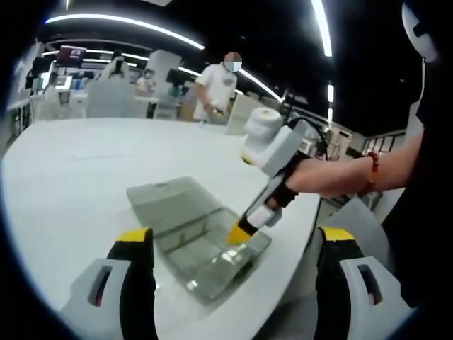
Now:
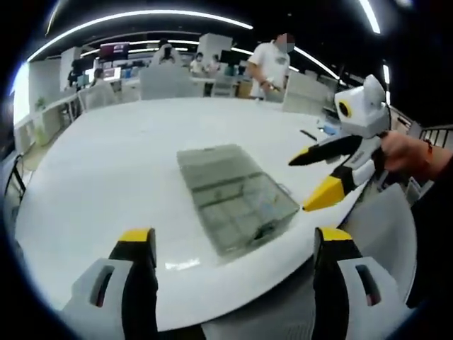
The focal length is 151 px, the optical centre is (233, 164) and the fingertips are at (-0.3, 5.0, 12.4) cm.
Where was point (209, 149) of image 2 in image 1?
[162, 185]
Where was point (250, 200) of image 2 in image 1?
[215, 239]
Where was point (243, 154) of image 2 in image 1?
[199, 189]
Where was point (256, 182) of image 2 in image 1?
[219, 218]
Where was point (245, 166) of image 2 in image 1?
[205, 202]
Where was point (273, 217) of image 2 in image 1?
[250, 253]
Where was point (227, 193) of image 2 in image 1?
[191, 233]
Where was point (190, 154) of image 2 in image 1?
[142, 190]
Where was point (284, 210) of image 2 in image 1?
[257, 245]
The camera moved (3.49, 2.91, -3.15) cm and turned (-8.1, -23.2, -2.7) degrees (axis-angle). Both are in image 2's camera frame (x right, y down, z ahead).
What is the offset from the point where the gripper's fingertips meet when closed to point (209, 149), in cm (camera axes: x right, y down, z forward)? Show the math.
Match in image 1: (162, 185)
Lens distortion: too large to triangulate
Depth by eye ~ 36.5 cm
Right of the camera = (x - centre x) * depth / focal length = (209 - 233) * 36.5 / 151 = -5.8 cm
Down from the camera = (y - centre y) * depth / focal length = (149 - 164) * 36.5 / 151 = -3.6 cm
From the fingertips = (right, down, depth) - fingertips = (-5.8, -3.6, 36.5) - (-0.3, 5.0, 12.4) = (-5.5, -8.6, 24.1) cm
Between the fingers? no
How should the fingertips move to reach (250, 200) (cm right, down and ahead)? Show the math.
Match in image 1: (215, 239)
Lens distortion: too large to triangulate
Depth by eye ~ 29.0 cm
Right of the camera ~ 3.4 cm
Down from the camera ~ 7.1 cm
From the fingertips = (right, down, depth) - fingertips = (3.4, 7.1, 29.0) - (-0.3, 5.0, 12.4) = (3.7, 2.1, 16.6) cm
Between the fingers? no
